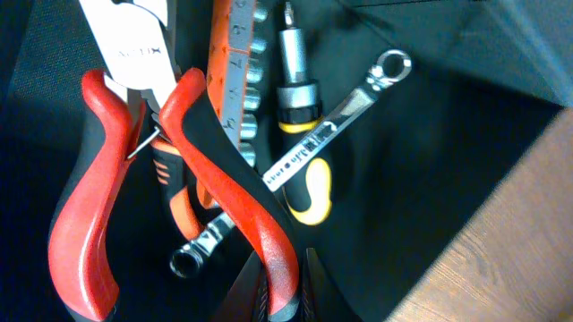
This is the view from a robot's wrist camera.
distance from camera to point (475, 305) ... 0.388 metres
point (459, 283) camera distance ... 0.343 metres
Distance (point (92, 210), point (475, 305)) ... 0.475 metres
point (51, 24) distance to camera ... 0.115 metres
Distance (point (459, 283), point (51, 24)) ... 0.427 metres
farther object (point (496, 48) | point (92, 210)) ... point (496, 48)
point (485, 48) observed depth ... 0.110 metres
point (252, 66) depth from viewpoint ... 0.126 metres
